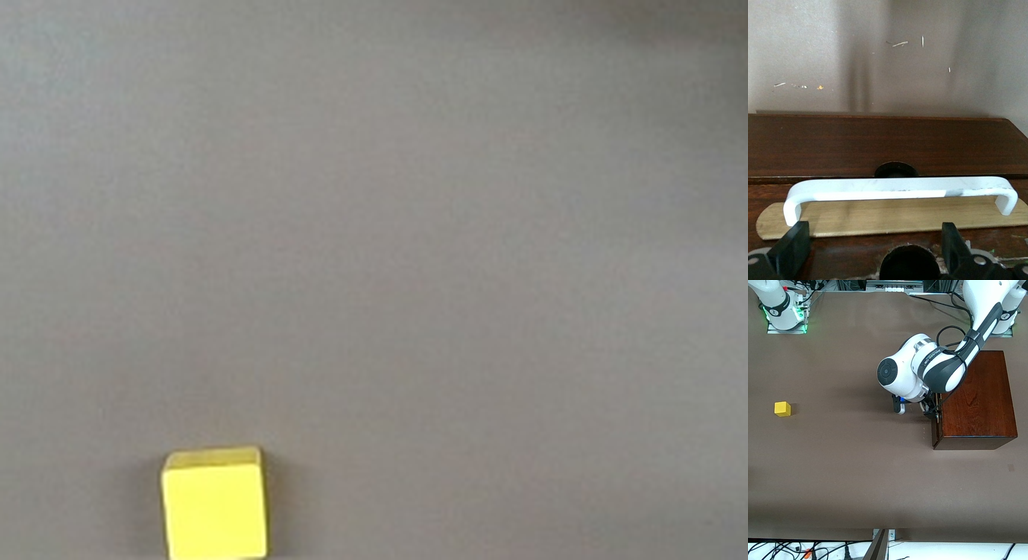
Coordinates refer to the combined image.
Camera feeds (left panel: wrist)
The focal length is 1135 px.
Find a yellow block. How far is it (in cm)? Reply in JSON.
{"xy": [218, 511], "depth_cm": 56.0}
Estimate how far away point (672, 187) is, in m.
0.590
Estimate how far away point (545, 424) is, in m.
0.614
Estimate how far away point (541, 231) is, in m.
0.595
